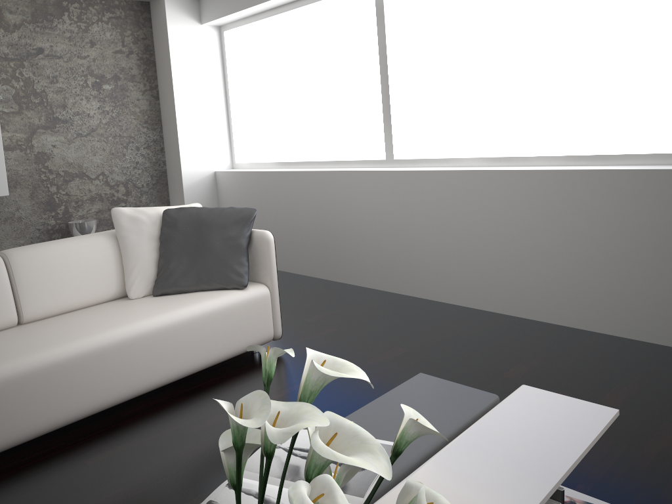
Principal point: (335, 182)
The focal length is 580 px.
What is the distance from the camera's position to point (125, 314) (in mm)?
2737

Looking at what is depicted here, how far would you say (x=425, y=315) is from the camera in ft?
11.7

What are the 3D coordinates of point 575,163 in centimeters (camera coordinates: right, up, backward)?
(135, 11, -326)

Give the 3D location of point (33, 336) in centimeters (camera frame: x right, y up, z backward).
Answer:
(-131, -67, -250)

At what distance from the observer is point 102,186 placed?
512cm

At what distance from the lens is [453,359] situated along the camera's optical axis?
2854 mm

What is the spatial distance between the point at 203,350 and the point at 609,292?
6.85ft

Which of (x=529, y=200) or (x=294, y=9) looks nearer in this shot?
(x=529, y=200)

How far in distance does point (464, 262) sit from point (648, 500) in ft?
6.42

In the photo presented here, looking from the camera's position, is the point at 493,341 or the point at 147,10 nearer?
the point at 493,341

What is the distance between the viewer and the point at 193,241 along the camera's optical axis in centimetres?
313

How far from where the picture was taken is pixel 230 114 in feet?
18.6

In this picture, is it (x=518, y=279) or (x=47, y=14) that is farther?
(x=47, y=14)

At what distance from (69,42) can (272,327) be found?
3294 mm

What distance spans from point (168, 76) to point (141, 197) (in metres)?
1.14

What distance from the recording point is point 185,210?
10.6 feet

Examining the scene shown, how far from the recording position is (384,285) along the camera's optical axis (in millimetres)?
4147

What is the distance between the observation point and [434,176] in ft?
12.2

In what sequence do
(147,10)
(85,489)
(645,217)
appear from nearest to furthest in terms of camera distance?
(85,489), (645,217), (147,10)

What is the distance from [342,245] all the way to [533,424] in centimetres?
286

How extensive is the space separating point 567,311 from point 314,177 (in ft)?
7.00

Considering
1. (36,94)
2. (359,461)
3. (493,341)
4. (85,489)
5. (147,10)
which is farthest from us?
(147,10)

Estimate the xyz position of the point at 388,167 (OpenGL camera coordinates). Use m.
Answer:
(0.39, 0.11, -4.26)
